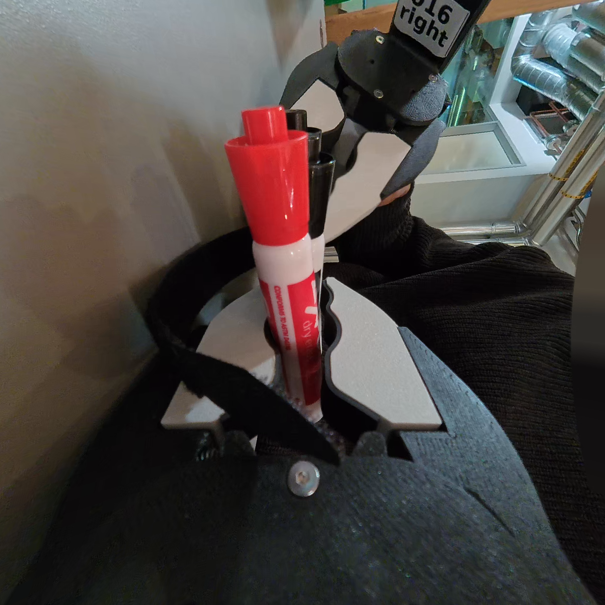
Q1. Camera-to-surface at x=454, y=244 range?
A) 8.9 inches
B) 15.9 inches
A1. B

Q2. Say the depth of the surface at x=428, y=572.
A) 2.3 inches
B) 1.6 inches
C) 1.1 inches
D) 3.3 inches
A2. B

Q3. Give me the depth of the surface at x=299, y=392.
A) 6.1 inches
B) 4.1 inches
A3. B

